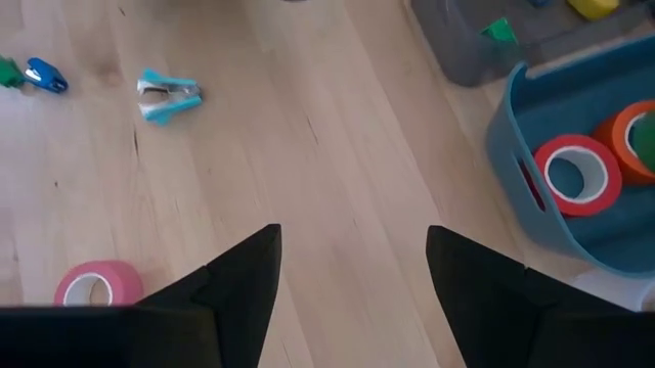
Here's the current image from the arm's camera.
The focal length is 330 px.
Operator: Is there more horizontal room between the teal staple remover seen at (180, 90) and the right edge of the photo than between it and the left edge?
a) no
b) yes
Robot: b)
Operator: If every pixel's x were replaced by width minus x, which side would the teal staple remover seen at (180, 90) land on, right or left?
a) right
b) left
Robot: a)
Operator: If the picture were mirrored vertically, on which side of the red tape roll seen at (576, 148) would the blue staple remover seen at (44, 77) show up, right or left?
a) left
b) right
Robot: a)
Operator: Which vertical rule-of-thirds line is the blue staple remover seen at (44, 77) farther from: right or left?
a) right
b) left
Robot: a)
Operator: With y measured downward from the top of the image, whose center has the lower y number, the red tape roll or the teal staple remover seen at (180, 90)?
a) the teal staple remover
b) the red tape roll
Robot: a)
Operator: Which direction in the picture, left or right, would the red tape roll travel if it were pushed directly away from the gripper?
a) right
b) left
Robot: a)
